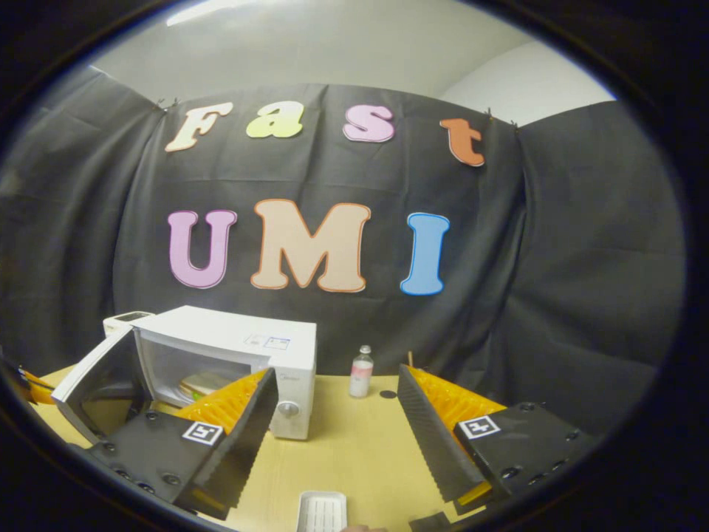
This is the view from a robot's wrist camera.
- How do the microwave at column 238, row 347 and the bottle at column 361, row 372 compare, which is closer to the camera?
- the microwave
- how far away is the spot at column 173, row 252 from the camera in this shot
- 63.9 cm
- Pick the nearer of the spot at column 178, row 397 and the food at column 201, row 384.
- the spot at column 178, row 397
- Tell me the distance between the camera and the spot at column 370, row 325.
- 77.4 cm
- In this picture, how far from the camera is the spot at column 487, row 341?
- 84.4 cm
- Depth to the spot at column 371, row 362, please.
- 64.1 cm
